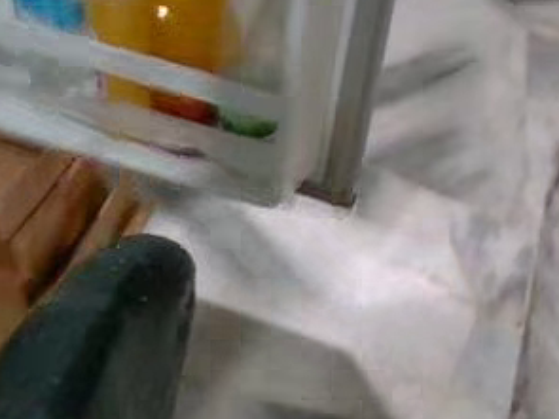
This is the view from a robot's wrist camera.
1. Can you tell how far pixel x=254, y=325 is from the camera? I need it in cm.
~98.6 cm.
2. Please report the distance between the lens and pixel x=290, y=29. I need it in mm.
~532 mm.
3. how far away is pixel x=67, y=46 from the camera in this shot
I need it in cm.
~62.2 cm.
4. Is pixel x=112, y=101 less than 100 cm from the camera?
Yes.
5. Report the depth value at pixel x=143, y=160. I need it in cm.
~71.4 cm.
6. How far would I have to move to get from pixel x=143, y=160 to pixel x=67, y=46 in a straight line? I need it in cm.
~12.9 cm.
